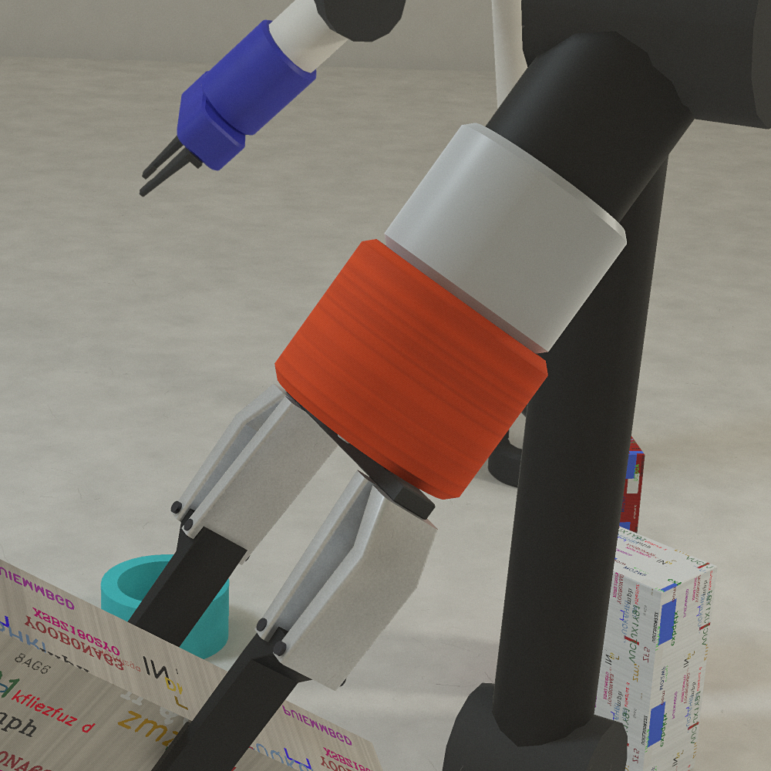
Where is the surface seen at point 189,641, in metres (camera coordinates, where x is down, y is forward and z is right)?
(0.200, 1.380, -0.153)

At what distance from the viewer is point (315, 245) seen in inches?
100.75

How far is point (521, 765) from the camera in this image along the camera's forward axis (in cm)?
92.8

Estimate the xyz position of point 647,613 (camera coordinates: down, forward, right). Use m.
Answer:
(0.153, 1.189, 0.176)

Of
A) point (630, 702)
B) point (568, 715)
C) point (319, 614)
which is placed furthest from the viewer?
point (630, 702)

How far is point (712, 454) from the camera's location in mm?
1852

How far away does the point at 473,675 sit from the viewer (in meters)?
1.387

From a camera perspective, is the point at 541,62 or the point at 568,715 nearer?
the point at 541,62

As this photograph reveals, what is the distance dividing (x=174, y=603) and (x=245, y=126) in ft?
3.015

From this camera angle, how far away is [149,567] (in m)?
1.445

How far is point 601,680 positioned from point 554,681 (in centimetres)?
32.2

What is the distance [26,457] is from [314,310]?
1230 mm

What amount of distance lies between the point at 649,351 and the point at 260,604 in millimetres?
831

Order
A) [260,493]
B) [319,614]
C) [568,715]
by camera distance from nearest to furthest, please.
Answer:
[319,614] → [260,493] → [568,715]

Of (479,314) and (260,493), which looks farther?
(260,493)

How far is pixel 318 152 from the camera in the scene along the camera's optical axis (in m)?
3.146

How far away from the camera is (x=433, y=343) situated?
0.556 metres

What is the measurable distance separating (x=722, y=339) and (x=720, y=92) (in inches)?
66.76

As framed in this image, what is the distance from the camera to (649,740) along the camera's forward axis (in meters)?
1.217

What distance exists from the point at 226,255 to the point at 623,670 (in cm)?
138.4

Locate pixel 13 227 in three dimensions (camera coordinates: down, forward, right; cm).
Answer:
(-23.0, 258.1, -54.2)

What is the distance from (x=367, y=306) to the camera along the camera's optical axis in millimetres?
564
